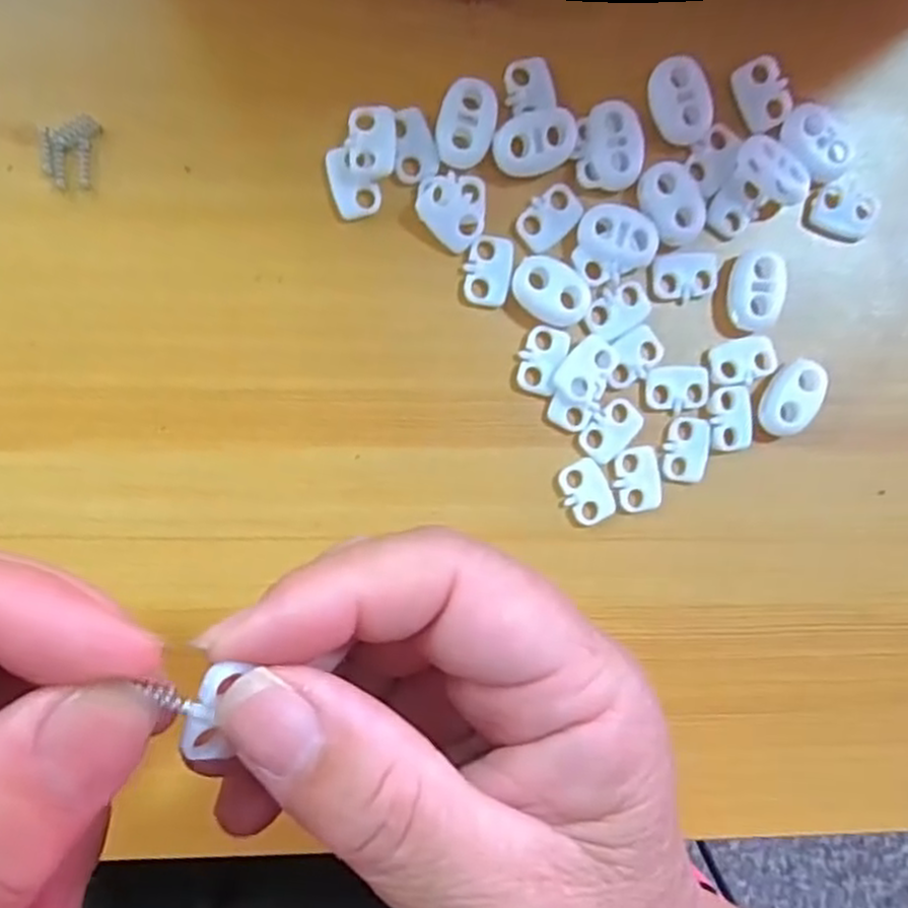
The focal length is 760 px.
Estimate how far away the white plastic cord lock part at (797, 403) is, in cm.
21.6
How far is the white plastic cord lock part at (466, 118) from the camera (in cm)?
20.2
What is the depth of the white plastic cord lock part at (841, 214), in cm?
21.4
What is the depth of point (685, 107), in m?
0.203
